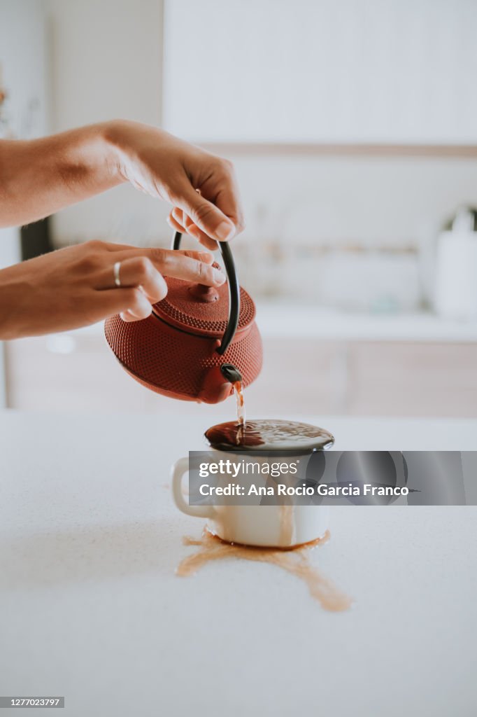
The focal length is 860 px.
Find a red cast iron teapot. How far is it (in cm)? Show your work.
Location: (191, 339)
Endpoints: (120, 362), (254, 319)
Span in pixels = sqrt((254 - 120)^2 + (362 - 319)^2) = 141 px
Physical span: about 10.7 cm
Distance = focal length * physical span / span in pixels = 860 * 10.7 / 141 = 65.3 cm
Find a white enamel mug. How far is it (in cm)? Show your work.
Location: (254, 516)
Endpoints: (172, 491), (322, 535)
Span in pixels = sqrt((322 - 172)^2 + (535 - 491)^2) = 156 px
Physical span: about 12.0 cm
Distance = focal length * physical span / span in pixels = 860 * 12.0 / 156 = 66.2 cm
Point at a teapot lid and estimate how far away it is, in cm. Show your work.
Location: (201, 308)
Endpoints: (154, 304), (254, 314)
Span in pixels = sqrt((254 - 154)^2 + (314 - 304)^2) = 100 px
Physical span: about 7.9 cm
Distance = focal length * physical span / span in pixels = 860 * 7.9 / 100 = 67.9 cm
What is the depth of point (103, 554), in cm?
65.5
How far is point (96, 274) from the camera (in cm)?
64.9
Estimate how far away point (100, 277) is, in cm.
64.5
